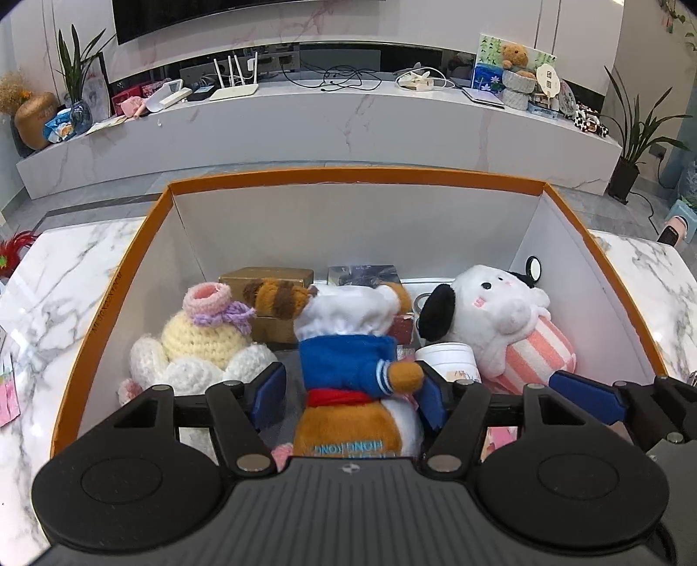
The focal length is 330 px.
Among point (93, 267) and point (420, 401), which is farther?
point (93, 267)

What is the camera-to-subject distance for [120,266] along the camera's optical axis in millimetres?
150

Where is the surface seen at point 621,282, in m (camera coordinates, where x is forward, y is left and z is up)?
(0.149, -0.167, 0.006)

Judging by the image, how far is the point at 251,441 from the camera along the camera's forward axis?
6.8cm

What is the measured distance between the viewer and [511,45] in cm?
97.4

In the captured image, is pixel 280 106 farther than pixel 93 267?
Yes

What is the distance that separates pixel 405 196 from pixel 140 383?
0.212 meters

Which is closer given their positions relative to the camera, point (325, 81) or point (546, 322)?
point (546, 322)

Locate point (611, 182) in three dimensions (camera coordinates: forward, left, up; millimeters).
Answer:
(1257, -1403, 592)

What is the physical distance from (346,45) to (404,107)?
0.439m

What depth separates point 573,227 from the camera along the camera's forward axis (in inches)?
7.59

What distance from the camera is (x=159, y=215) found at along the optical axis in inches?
7.54

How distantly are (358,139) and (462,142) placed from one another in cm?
43.2

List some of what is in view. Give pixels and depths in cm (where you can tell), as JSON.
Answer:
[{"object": "dark book", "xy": [362, 274], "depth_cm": 26.5}, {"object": "orange-rimmed box", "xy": [349, 176], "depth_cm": 21.5}, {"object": "blue jacket", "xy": [349, 366]}, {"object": "cream crocheted doll", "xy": [205, 335], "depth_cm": 15.8}, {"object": "gold carton", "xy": [282, 330]}]

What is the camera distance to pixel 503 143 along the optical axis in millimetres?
1172

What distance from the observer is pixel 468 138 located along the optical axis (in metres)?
1.171

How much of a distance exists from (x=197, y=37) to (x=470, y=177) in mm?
1501

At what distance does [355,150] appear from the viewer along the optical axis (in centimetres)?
123.6
